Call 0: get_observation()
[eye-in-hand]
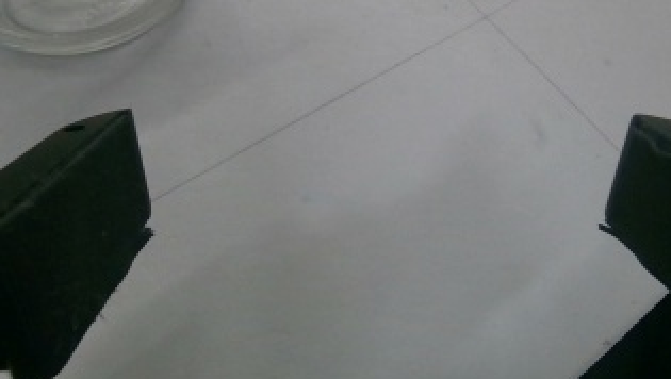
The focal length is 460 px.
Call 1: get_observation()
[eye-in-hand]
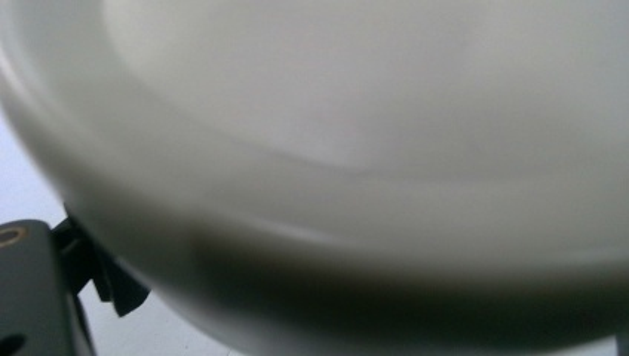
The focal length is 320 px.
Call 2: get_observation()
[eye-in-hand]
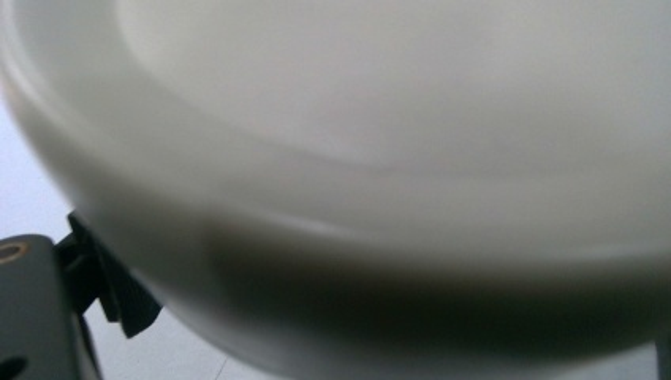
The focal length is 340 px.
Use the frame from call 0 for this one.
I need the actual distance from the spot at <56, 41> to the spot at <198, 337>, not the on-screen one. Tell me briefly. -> The distance is about 4.3 in.
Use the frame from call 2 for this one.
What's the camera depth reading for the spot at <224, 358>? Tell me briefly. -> Close to 6.6 in.
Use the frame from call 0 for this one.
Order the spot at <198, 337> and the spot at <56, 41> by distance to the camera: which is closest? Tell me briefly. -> I'd say the spot at <198, 337>.
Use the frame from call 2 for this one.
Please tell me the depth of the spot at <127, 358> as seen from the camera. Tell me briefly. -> The spot at <127, 358> sits about 6.5 in away.
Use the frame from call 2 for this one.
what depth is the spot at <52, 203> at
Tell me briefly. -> The depth is 8.4 in.
